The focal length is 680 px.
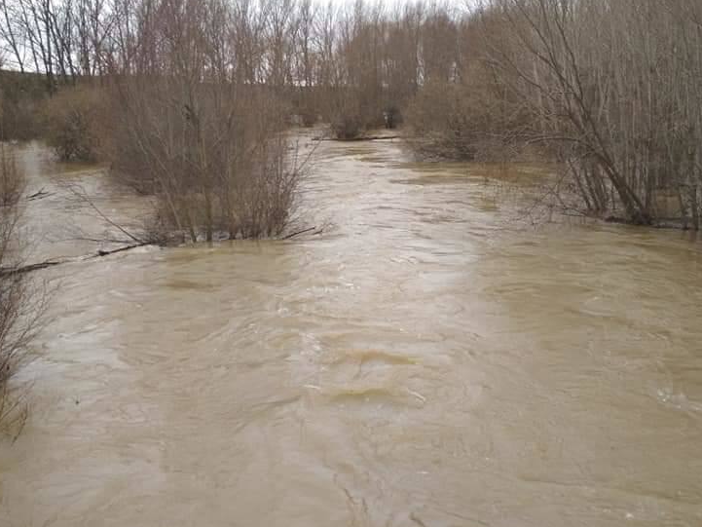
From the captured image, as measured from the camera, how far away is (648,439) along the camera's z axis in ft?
13.0

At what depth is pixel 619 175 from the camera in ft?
33.2

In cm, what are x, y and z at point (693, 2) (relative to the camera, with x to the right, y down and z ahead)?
(429, -327, 812)

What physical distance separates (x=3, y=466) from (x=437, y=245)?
658 centimetres

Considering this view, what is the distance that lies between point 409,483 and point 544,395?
56.9 inches

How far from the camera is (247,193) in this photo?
1010 centimetres

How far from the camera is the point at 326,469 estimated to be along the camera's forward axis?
152 inches

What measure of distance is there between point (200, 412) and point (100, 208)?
34.4 feet

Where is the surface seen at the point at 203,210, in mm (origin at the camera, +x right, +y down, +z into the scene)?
(-2150, -778, 10087)

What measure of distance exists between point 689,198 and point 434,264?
14.0 ft

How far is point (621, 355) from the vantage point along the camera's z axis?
5.33 metres

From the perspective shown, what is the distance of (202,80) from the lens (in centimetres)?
943

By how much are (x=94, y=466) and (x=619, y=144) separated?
8.89 m

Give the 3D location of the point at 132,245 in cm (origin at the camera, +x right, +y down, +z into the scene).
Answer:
(-313, -26, 998)

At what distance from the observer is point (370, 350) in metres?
5.56

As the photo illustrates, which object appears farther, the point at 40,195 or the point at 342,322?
the point at 40,195

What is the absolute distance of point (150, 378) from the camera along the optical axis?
5.17 metres

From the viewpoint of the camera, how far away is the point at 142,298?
734 cm

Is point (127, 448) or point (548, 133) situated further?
point (548, 133)

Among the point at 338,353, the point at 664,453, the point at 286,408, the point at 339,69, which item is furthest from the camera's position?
the point at 339,69

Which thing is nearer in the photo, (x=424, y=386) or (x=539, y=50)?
(x=424, y=386)

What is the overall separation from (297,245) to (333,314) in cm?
334

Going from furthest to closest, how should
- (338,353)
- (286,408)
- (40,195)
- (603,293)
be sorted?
(40,195)
(603,293)
(338,353)
(286,408)
